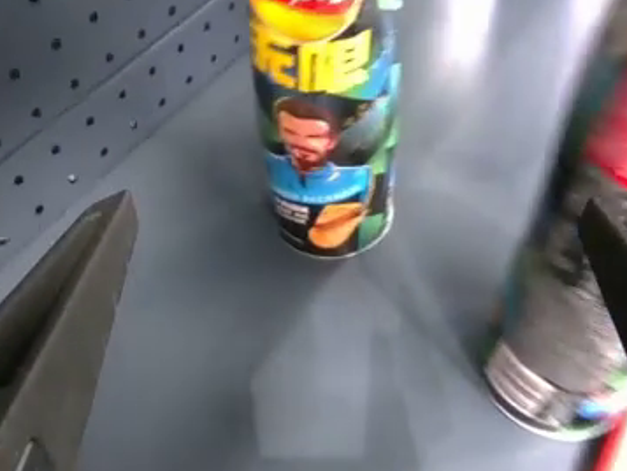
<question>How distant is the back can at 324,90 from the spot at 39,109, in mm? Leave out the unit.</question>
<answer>159</answer>
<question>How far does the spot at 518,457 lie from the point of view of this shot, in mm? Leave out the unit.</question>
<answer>221</answer>
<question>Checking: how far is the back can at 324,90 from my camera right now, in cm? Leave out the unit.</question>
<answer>20.9</answer>
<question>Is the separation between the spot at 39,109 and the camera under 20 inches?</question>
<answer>yes</answer>
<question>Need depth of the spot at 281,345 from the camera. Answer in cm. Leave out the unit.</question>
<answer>26.2</answer>
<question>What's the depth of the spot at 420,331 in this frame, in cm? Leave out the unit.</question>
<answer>25.9</answer>
